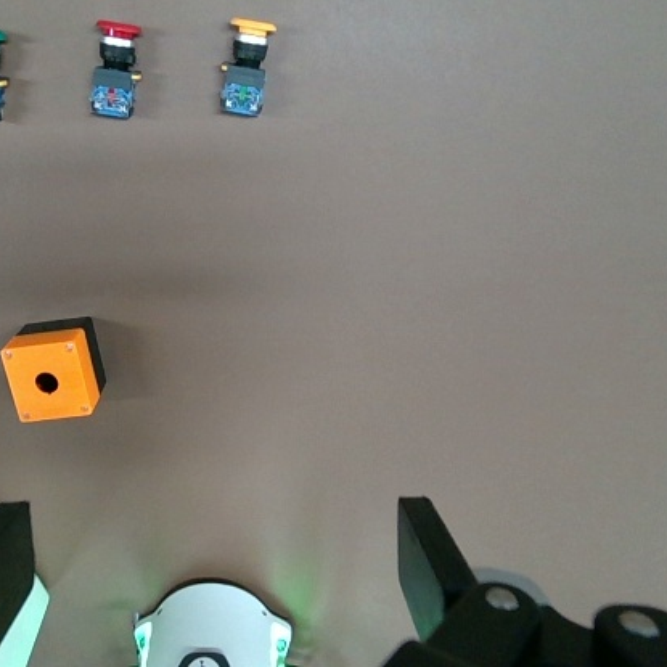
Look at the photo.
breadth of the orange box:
8.7 cm.
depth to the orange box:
57.2 cm.
